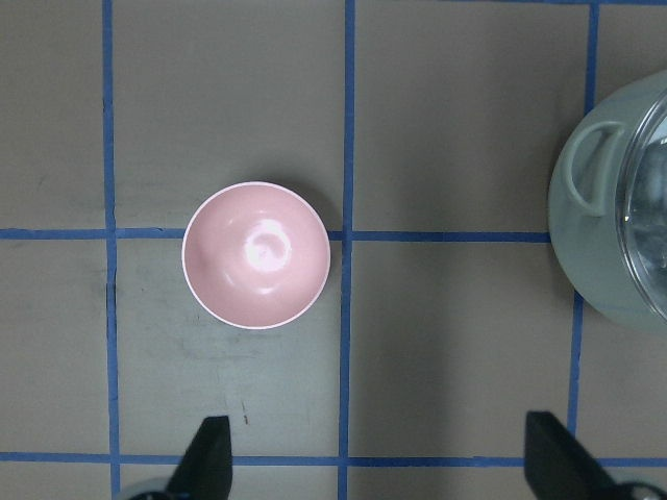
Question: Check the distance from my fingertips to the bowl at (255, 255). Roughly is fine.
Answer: Distance from the fingertips to the bowl at (255, 255): 344 millimetres.

